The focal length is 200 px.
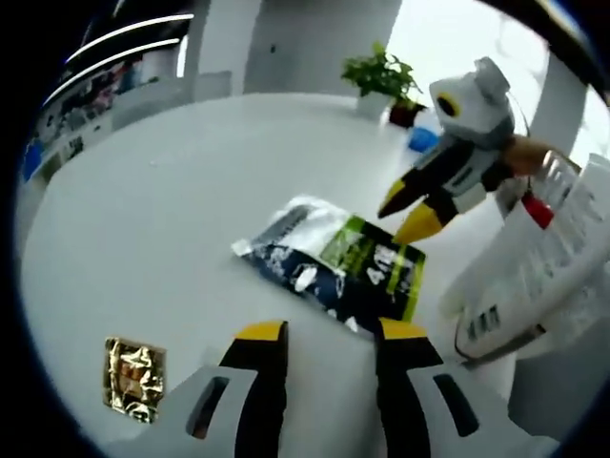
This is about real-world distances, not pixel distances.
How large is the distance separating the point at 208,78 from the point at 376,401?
1.652m

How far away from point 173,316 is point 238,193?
0.153 metres

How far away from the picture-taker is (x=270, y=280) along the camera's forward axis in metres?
0.151

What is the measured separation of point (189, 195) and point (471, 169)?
29.4 centimetres

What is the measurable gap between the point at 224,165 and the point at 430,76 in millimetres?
2206

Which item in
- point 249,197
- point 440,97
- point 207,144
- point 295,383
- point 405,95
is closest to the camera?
point 295,383

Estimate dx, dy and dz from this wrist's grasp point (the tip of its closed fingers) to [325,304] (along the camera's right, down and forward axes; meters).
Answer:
(0.003, 0.001, 0.020)

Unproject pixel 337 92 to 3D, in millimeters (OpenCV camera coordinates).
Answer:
(120, -1315, 1530)

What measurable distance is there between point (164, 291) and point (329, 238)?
0.155m

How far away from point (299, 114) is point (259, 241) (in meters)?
0.527

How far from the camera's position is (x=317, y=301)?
14.5 cm

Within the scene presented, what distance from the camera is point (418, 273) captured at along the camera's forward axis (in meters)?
0.185

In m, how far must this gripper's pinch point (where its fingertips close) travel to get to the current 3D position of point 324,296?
0.025

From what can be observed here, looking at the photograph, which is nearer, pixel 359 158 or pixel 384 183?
pixel 384 183

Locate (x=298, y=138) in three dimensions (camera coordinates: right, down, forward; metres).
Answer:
(-0.053, -0.194, 0.376)

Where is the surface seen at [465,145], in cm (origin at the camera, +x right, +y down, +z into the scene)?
(13.7, -8.7, 14.8)

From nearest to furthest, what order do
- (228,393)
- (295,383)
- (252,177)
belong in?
(228,393) → (295,383) → (252,177)

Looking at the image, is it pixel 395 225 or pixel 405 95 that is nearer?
pixel 395 225

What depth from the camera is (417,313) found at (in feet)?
0.504

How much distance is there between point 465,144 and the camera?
0.148m

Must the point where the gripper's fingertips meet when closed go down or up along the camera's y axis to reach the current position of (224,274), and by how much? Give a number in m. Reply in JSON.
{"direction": "up", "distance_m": 0.019}

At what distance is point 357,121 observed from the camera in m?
0.629

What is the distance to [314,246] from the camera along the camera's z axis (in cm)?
18.0

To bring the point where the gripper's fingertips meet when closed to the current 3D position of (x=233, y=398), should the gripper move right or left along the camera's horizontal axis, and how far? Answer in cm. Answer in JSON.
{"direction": "left", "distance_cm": 2.6}

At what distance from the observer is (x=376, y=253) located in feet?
0.622

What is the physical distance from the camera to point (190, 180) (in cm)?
21.7

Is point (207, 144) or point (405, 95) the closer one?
point (207, 144)
